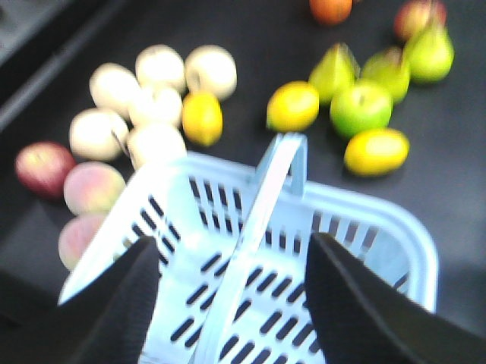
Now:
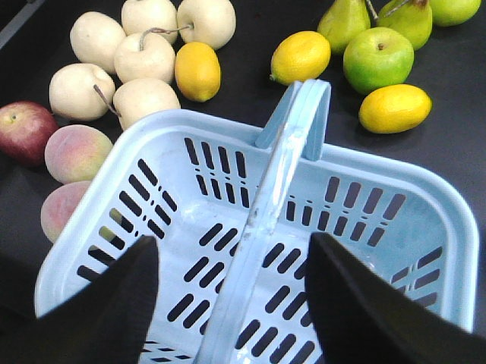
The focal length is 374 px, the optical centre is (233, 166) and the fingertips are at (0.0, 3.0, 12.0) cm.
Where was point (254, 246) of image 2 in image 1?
[241, 265]
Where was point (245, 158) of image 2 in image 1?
[241, 195]
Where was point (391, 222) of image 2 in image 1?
[370, 250]
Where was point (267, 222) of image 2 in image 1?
[251, 246]
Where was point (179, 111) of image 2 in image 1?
[185, 156]
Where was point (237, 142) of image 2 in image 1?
[234, 182]
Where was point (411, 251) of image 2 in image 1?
[387, 276]
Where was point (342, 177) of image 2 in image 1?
[323, 212]
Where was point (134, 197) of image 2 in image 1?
[144, 228]
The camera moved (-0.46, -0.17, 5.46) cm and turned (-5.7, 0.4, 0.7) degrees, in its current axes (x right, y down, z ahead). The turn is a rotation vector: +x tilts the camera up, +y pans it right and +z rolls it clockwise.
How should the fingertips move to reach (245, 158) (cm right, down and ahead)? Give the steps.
In image 1: (241, 195)
Lens distortion: small
Without the rotation = (241, 195) rotated by (5.7, -0.4, -0.7) degrees = (238, 158)
Shift in x = 238 - 245 = -7 px, too small to triangulate
Depth ≈ 33.6 cm
Right of the camera = (x - centre x) · depth / focal length = (245 - 233) · 33.6 / 374 = 1.1 cm
Down from the camera = (y - centre y) · depth / focal length = (158 - 166) · 33.6 / 374 = -0.7 cm
From the fingertips = (right, down, depth) - fingertips = (1.1, -0.7, 33.6) - (0.0, 3.0, 12.0) = (1.1, -3.7, 21.6) cm
If I closed now, would that point be between the fingertips? no
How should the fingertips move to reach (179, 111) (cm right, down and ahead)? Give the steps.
In image 1: (185, 156)
Lens distortion: small
Without the rotation = (185, 156) rotated by (5.7, -0.4, -0.7) degrees = (182, 119)
Shift in y = 119 - 111 = 8 px, too small to triangulate
Depth ≈ 33.0 cm
Right of the camera = (x - centre x) · depth / focal length = (179 - 233) · 33.0 / 374 = -4.8 cm
Down from the camera = (y - centre y) · depth / focal length = (111 - 166) · 33.0 / 374 = -4.9 cm
From the fingertips = (right, down, depth) - fingertips = (-4.8, -4.9, 33.0) - (0.0, 3.0, 12.0) = (-4.8, -7.9, 21.0) cm
If I closed now, would that point be between the fingertips? no
